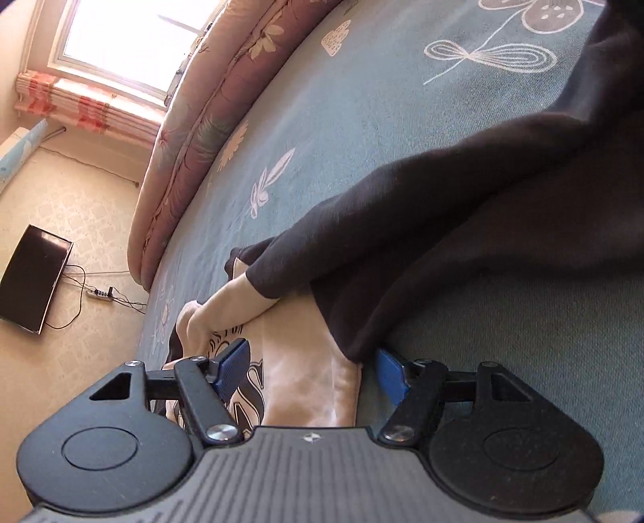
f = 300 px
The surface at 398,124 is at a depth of 19.5 centimeters.
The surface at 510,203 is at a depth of 9.5 centimeters.
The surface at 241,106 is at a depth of 70.9 centimeters.
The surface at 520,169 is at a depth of 8.7 centimeters.
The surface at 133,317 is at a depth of 182.4 centimeters.
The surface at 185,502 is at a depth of 3.7 centimeters.
